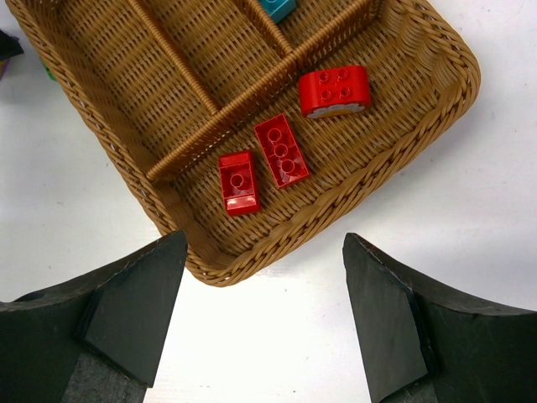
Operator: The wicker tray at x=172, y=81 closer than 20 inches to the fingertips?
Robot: Yes
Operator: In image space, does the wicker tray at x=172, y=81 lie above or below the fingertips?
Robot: Above
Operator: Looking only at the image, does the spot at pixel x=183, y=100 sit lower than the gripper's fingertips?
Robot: No
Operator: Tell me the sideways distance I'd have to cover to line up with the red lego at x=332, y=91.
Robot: Right by 2.1 inches
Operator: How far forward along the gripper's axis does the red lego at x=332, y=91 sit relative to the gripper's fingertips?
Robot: 6.8 inches
